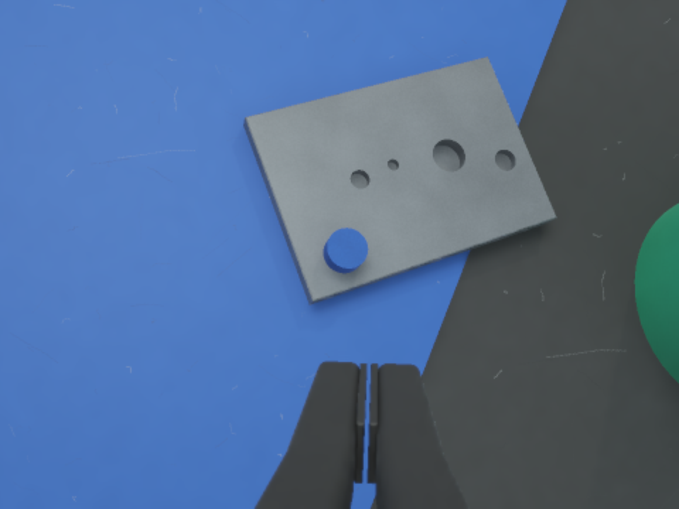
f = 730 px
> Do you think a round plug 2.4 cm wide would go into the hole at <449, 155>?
no
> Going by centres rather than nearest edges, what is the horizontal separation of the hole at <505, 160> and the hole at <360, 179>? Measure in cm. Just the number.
6.5
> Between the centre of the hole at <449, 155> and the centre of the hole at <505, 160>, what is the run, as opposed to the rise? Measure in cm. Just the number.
2.6
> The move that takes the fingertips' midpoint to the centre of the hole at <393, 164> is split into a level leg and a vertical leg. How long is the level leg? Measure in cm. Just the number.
11.1
